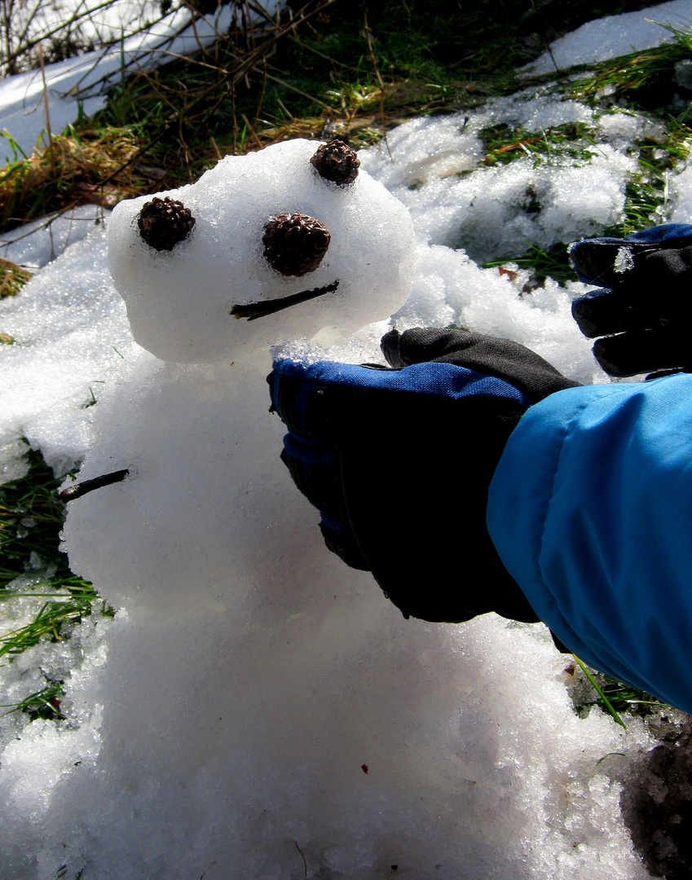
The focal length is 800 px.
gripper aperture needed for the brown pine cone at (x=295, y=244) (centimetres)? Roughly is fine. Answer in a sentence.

To fit around the brown pine cone at (x=295, y=244), the fingers should spread 3 cm.

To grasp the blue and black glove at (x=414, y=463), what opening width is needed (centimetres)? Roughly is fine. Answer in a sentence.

A gripper closing on the blue and black glove at (x=414, y=463) needs an opening of about 12 cm.

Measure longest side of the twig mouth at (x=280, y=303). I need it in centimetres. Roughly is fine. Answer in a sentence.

The actual length of the twig mouth at (x=280, y=303) is close to 5 cm.

